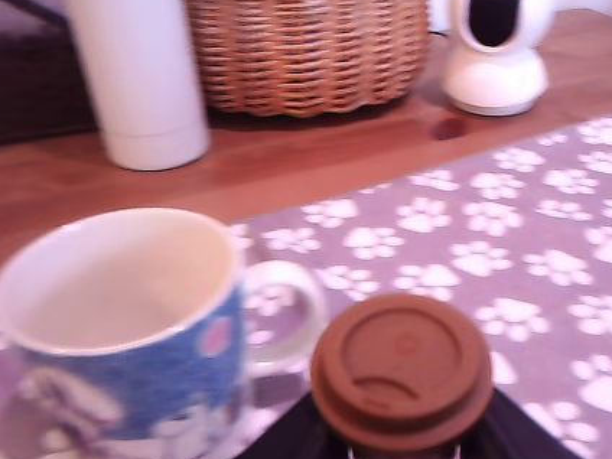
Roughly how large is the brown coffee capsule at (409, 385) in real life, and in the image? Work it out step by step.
Actual size ≈ 3.0 cm
Endpoints: (352, 306), (454, 447)
Size in the image = √((454 - 352)² + (447 - 306)²) = 174 px
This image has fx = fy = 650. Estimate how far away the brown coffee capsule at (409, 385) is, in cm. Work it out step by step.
Distance from the camera = focal length · actual size / size in the image = 650 · 3.0 / 174 = 11.2 cm
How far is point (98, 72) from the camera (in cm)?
41.1
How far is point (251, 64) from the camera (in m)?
0.46
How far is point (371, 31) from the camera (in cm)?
47.0
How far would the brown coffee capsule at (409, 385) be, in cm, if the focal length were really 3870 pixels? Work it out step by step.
Distance from the camera = focal length · actual size / size in the image = 3870 · 3.0 / 174 = 66.7 cm
